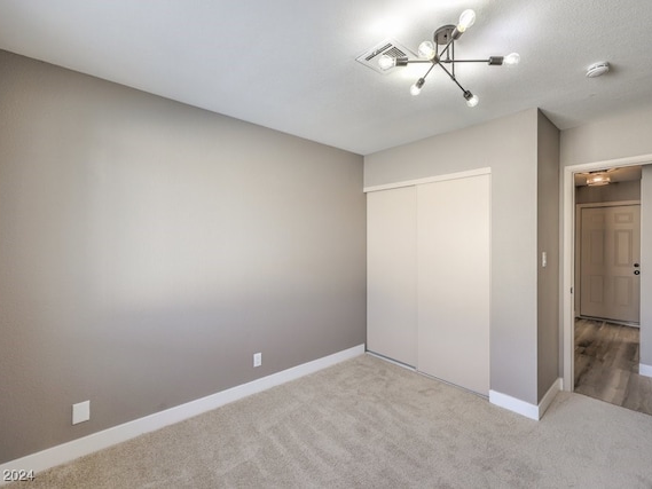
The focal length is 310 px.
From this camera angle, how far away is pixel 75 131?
199 cm

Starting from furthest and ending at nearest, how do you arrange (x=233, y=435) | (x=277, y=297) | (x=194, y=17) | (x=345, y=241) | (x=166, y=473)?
(x=345, y=241) > (x=277, y=297) > (x=233, y=435) > (x=166, y=473) > (x=194, y=17)

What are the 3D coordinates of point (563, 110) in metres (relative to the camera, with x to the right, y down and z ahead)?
(1.88, -1.06, 2.36)

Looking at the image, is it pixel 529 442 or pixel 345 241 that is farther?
pixel 345 241

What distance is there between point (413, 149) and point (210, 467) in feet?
10.3

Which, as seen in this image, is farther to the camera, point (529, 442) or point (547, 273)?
point (547, 273)

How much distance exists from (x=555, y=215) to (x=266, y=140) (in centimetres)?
270

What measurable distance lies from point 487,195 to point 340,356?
7.43ft

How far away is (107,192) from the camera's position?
2.09 m

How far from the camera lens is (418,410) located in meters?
2.47

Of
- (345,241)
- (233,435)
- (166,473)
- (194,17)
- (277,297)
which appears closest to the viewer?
(194,17)

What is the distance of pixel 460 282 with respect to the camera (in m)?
2.83

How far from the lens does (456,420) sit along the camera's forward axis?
2318mm

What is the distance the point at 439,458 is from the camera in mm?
1922

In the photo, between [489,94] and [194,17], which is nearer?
[194,17]

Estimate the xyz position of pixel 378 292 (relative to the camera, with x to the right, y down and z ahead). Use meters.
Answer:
(0.64, 0.57, 3.63)

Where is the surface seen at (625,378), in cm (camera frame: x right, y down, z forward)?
(297, 133, 294)

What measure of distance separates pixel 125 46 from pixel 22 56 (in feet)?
2.18

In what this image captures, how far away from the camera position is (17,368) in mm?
1825

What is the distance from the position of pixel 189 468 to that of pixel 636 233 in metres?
6.33

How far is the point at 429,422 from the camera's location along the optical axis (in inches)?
90.8

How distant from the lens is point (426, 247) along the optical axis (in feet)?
10.1

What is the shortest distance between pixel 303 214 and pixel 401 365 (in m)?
1.96
